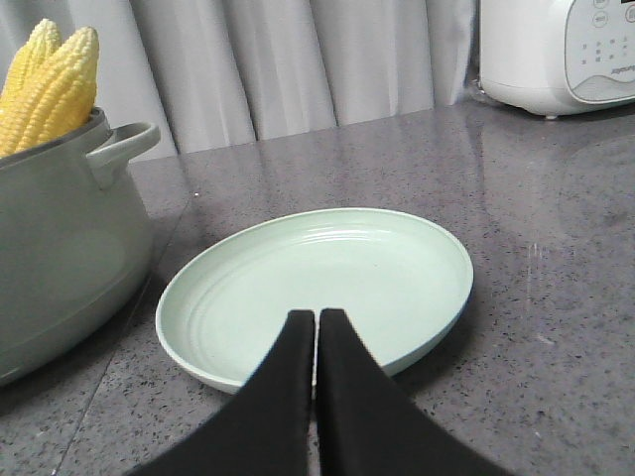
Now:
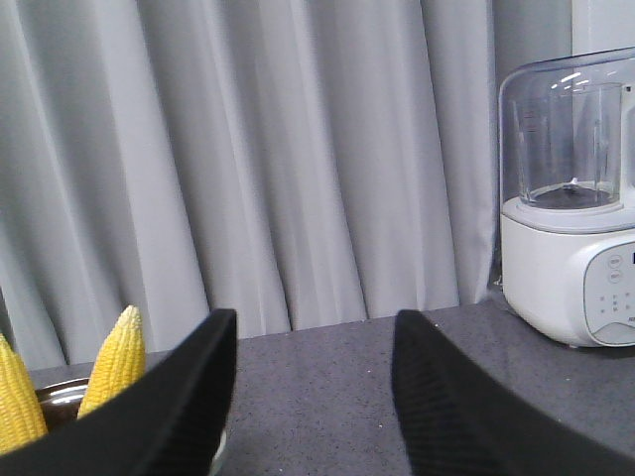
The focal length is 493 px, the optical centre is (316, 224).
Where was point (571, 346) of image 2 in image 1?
[550, 117]
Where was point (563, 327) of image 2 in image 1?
[541, 91]
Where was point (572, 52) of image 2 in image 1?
out of view
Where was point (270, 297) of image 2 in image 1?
[232, 104]
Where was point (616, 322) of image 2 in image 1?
[599, 75]
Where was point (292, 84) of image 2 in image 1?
out of view
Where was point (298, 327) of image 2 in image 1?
[265, 140]
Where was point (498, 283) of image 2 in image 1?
[476, 80]
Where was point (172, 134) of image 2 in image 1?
out of view
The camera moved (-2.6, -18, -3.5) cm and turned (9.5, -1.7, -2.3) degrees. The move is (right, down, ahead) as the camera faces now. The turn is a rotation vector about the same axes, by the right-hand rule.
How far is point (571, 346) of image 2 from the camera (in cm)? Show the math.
Same point in image 1: (550, 117)
Lens distortion: small
With the camera's turn undone = (550, 117) rotated by (-9.5, 1.7, 2.3) degrees = (566, 209)
Shift in y = 209 - 346 = -137 px
Pixels from centre = 209 - 224 = -15 px
Depth = (focal length × move down - pixels from centre × move ahead) / shift = (493 × (-18) - (-15) × (-3.5)) / (-137) = (-8874 - 52.5) / (-137) = -8926.5 / (-137) = 65.2 cm
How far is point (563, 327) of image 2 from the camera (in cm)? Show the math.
Same point in image 1: (541, 91)
Lens distortion: small
With the camera's turn undone = (541, 91) rotated by (-9.5, 1.7, 2.3) degrees = (556, 184)
Shift in y = 184 - 327 = -143 px
Pixels from centre = 184 - 224 = -40 px
Depth = (focal length × move down - pixels from centre × move ahead) / shift = (493 × (-18) - (-40) × (-3.5)) / (-143) = (-8874 - 140) / (-143) = -9014 / (-143) = 63.0 cm
